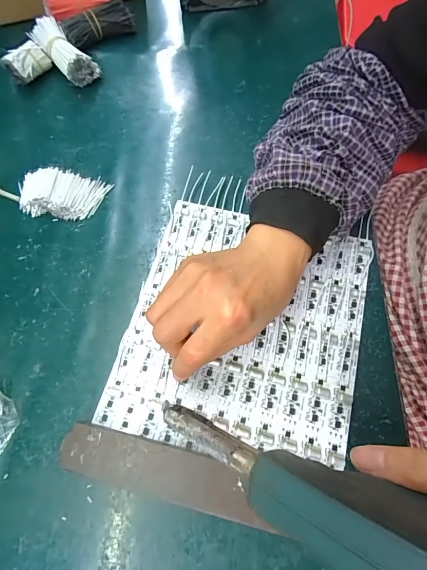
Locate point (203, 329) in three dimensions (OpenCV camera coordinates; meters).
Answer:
(-0.007, 0.030, 0.217)

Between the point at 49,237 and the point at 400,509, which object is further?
the point at 49,237

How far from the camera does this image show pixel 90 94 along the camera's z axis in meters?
0.429

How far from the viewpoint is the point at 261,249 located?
0.832ft

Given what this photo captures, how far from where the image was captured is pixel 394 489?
15.8 cm

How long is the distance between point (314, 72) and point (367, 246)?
6.52 inches

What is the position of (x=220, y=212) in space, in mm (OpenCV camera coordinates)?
(7, -73, 340)

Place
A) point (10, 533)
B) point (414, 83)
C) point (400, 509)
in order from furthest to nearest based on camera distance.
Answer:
1. point (414, 83)
2. point (10, 533)
3. point (400, 509)

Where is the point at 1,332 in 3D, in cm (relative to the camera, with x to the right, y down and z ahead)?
(-19.4, 4.4, 29.7)

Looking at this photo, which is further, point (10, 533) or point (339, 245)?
point (339, 245)

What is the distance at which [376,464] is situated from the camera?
169mm

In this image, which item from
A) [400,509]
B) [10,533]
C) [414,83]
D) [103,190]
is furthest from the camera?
[103,190]

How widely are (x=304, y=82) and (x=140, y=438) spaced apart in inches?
13.46

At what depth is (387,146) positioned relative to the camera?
291mm

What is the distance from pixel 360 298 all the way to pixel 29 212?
1.128ft

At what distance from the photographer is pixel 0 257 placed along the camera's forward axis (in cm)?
33.1

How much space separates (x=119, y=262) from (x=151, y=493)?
20.1 cm

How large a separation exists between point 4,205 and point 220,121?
0.261 m

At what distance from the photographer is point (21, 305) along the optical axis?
0.309 m

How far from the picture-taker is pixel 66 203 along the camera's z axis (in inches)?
13.61

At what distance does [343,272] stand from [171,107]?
284 millimetres

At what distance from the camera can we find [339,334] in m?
0.286
